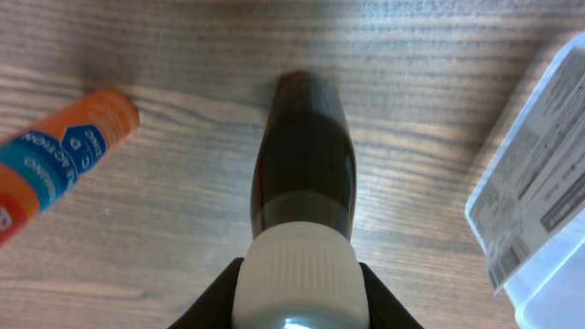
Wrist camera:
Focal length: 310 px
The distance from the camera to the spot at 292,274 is 63 mm.
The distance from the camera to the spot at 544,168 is 118 mm.
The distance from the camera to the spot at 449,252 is 199 mm.
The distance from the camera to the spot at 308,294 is 59 mm.
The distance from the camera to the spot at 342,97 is 151 mm.
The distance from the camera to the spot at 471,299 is 221 mm.
